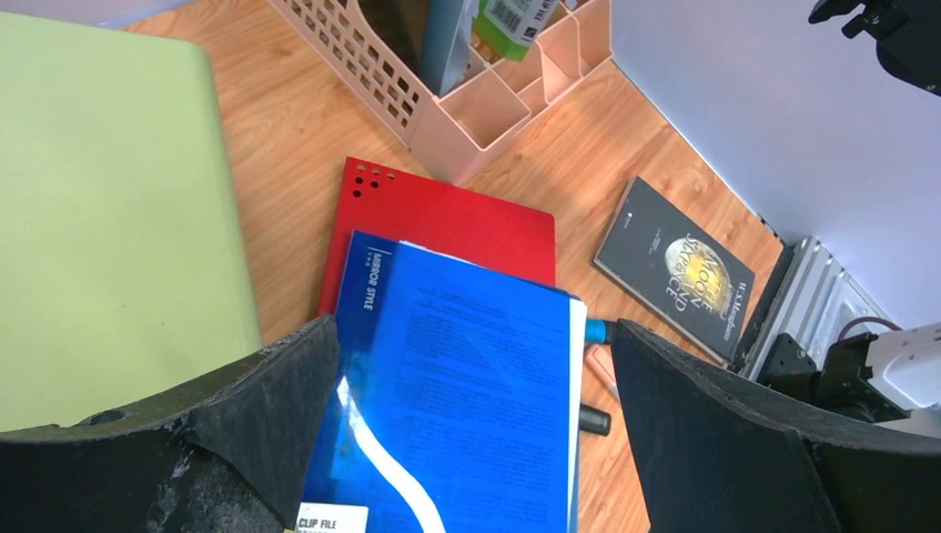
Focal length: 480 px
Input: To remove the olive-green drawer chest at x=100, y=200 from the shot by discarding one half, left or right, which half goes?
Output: Left.
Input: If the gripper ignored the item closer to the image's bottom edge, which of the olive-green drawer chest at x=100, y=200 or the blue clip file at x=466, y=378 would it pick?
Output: The olive-green drawer chest.
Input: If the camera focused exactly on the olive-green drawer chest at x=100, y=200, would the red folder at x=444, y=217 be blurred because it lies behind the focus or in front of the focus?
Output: Behind the focus.
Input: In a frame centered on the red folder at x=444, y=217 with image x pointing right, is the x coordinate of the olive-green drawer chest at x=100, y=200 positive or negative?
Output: Negative.
